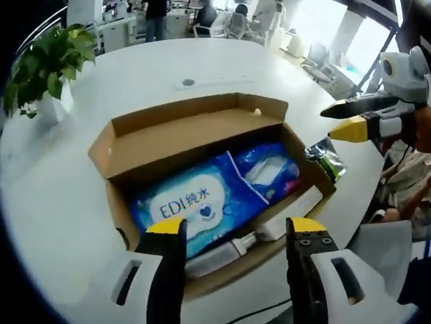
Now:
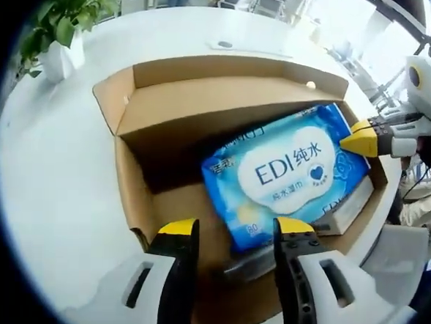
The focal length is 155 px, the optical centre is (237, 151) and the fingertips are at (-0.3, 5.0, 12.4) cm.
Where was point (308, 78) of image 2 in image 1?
[255, 105]
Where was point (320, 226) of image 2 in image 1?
[258, 234]
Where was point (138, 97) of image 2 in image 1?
[119, 147]
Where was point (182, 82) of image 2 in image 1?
[150, 129]
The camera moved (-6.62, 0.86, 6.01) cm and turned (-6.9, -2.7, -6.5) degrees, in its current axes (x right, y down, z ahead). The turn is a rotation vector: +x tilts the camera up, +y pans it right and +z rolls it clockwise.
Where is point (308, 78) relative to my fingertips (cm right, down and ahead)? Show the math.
Match in image 1: (255, 105)
Lens distortion: too large to triangulate
Estimated depth ≈ 25.1 cm
Right of the camera ≈ 13.7 cm
Down from the camera ≈ -14.0 cm
Offset = (right, down, depth) - fingertips = (13.7, -14.0, 25.1) - (-0.3, 5.0, 12.4) = (14.0, -19.0, 12.7) cm
Is that point where the fingertips would close? no
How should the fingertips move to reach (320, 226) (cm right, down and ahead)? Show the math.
Match in image 1: (258, 234)
Lens distortion: too large to triangulate
Estimated depth ≈ 14.4 cm
Right of the camera ≈ 9.5 cm
Down from the camera ≈ 8.7 cm
Offset = (right, down, depth) - fingertips = (9.5, 8.7, 14.4) - (-0.3, 5.0, 12.4) = (9.8, 3.7, 2.0) cm
Is that point where the fingertips would close? no
